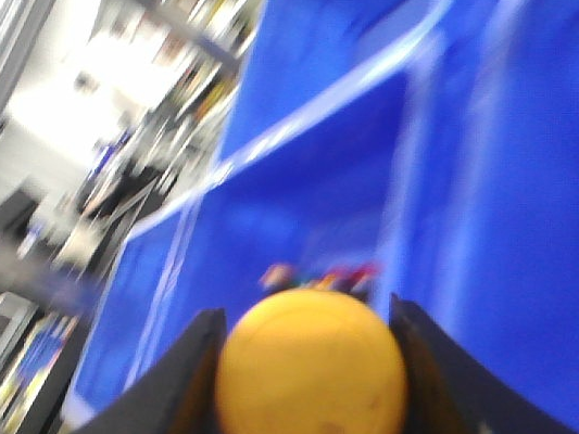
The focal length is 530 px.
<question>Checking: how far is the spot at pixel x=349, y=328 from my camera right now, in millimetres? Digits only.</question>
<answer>108</answer>
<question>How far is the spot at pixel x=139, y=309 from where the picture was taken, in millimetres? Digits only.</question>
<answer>1078</answer>
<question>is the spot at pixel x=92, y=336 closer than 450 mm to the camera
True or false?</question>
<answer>false</answer>
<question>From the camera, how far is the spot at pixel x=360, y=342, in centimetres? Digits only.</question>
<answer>10.7</answer>
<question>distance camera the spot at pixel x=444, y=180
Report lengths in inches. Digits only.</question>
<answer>12.4</answer>
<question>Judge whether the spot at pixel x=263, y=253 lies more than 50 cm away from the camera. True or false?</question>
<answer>true</answer>
